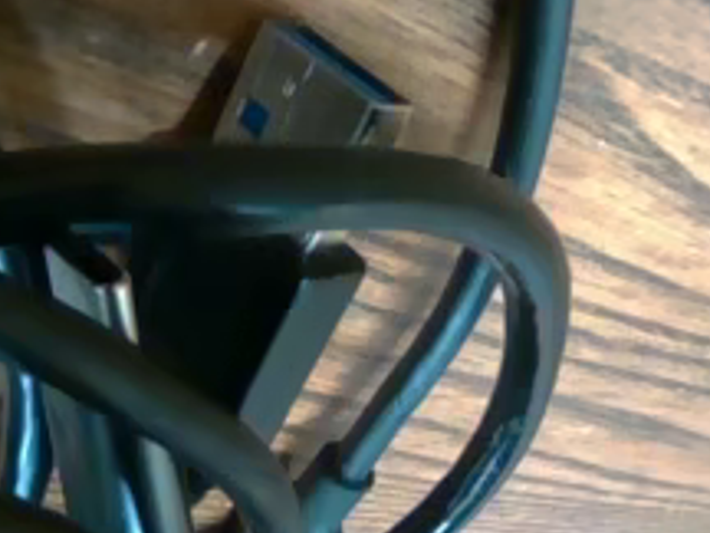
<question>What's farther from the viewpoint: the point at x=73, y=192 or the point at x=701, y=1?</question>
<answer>point at x=701, y=1</answer>
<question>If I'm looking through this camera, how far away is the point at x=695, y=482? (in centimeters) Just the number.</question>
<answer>17.6</answer>
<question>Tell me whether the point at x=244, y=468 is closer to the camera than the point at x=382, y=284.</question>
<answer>Yes.</answer>
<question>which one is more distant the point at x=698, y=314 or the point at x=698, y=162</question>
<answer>point at x=698, y=314</answer>
